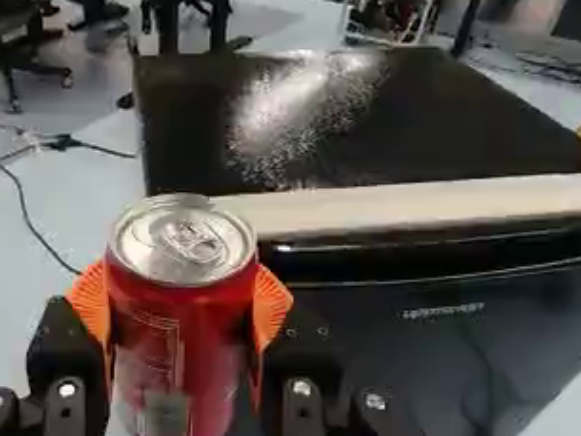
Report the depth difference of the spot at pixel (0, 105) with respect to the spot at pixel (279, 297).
It's 177 centimetres farther away.
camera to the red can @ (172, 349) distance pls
It's about 16 centimetres away.
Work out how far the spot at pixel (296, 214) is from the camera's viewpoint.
It's 39 centimetres away.
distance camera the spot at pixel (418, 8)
Maybe 286 centimetres.
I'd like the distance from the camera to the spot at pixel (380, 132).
Roughly 52 centimetres.
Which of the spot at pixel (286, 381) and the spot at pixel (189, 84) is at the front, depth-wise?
Closer: the spot at pixel (286, 381)
